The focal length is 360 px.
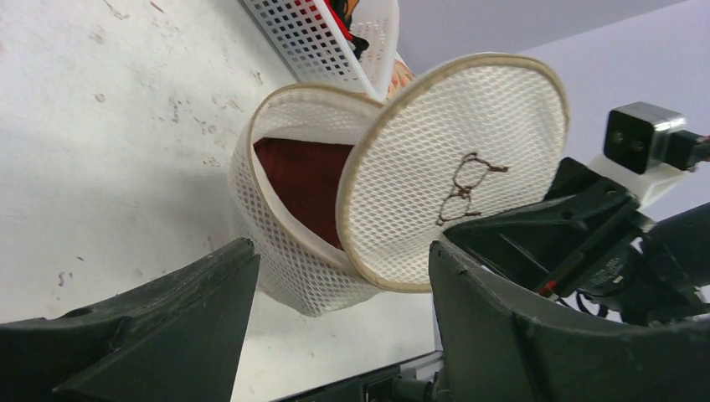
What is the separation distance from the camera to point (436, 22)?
2.671 feet

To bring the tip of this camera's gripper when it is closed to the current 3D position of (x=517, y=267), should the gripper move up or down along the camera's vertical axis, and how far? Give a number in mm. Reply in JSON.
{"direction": "down", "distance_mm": 28}

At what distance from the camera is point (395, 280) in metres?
0.243

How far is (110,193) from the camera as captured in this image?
0.261 meters

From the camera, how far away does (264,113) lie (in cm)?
23.5

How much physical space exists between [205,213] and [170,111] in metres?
0.094

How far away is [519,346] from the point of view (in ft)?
0.215

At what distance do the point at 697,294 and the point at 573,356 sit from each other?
0.344 metres

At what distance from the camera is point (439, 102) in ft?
0.624

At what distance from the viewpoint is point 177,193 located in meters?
0.307

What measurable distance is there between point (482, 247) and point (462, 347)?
167 millimetres

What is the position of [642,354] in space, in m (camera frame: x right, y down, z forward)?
(0.034, 0.017, 0.042)

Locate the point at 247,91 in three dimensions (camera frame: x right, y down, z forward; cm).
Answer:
(-11.7, -12.7, 40.2)

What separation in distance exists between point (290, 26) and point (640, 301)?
434 mm

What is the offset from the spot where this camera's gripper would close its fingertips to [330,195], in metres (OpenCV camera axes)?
(-0.012, -0.025, 0.131)

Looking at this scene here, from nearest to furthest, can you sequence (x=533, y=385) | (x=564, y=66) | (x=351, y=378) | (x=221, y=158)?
(x=533, y=385), (x=221, y=158), (x=351, y=378), (x=564, y=66)

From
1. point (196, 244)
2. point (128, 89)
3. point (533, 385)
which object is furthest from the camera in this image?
point (196, 244)

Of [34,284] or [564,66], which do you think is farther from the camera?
[564,66]

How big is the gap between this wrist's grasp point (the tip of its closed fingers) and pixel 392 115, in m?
0.077

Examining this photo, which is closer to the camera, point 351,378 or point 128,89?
point 128,89

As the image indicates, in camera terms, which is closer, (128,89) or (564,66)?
(128,89)

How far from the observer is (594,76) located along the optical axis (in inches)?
32.01

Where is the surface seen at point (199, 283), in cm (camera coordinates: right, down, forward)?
(-4.1, 2.1, 9.6)

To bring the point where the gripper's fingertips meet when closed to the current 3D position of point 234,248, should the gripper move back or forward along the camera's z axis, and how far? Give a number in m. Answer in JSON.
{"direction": "back", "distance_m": 0.022}

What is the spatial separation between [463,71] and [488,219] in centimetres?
10.5

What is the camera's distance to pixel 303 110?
251 millimetres

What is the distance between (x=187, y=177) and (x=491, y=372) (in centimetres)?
30.3
